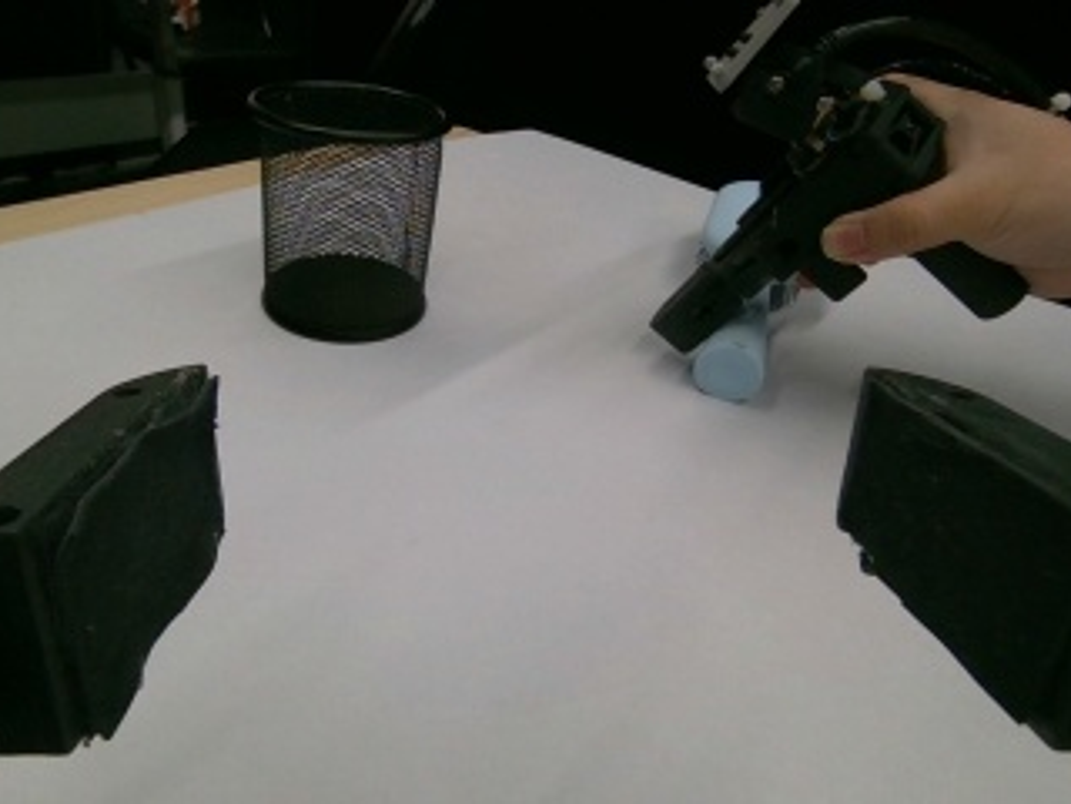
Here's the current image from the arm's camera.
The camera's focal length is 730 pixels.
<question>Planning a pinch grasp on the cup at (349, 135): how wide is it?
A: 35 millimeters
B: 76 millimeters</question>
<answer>B</answer>
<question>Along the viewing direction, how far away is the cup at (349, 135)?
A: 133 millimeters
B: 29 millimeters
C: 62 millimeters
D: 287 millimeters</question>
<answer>D</answer>
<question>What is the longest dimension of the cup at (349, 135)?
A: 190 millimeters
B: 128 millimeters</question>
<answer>B</answer>
